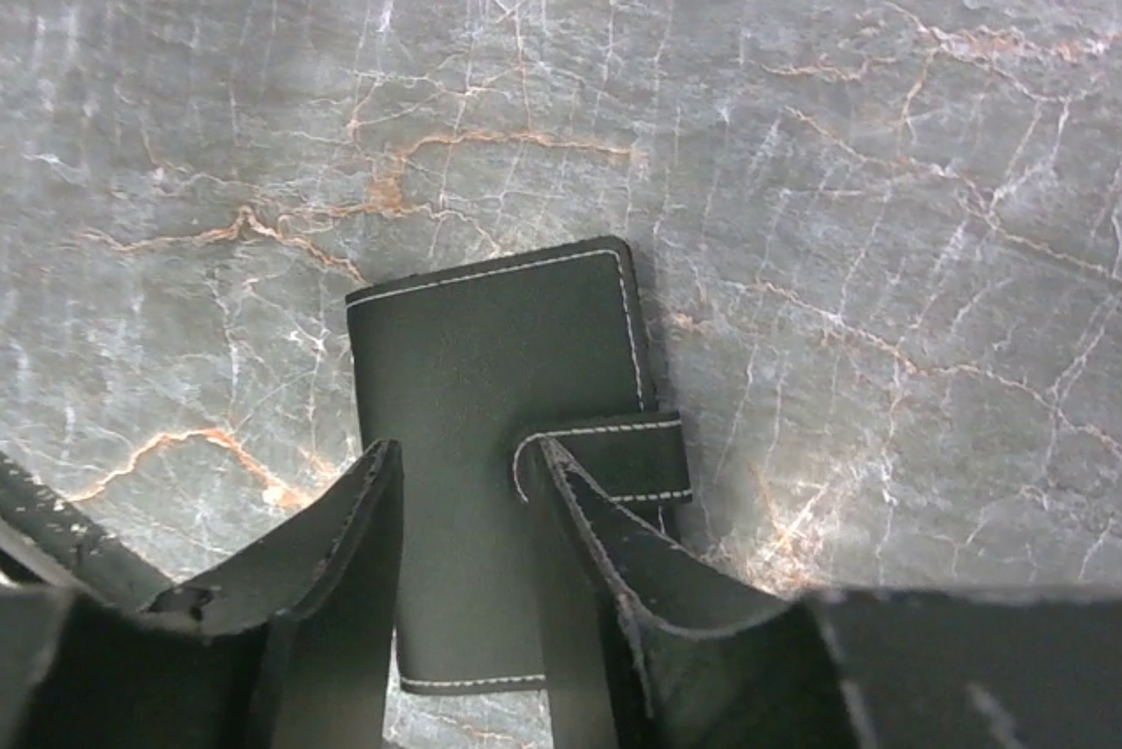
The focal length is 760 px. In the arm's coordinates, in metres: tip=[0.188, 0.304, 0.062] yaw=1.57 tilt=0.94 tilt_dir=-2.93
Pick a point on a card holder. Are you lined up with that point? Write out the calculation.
Card holder: pixel (499, 346)
Spot straight below the gripper: (510, 442)
Gap right in the picture: about -0.003 m
Gap up in the picture: about 0.023 m
Picture right, in the arm's axes = (cos(yaw), sin(yaw)) = (cos(1.57), sin(1.57)) = (0.001, 1.000)
Picture up, in the arm's axes = (-sin(yaw), cos(yaw)) = (-1.000, 0.001)
Move = gap right * picture right + gap up * picture up = -0.003 * (0.001, 1.000) + 0.023 * (-1.000, 0.001) = (-0.023, -0.003) m
New position = tip + move = (0.188, 0.304) + (-0.023, -0.003) = (0.165, 0.301) m
Distance to move = sqrt((-0.023)^2 + (-0.003)^2) = 0.023 m
Lined up (within 0.02 m)? 0.023 >= 0.02, so no
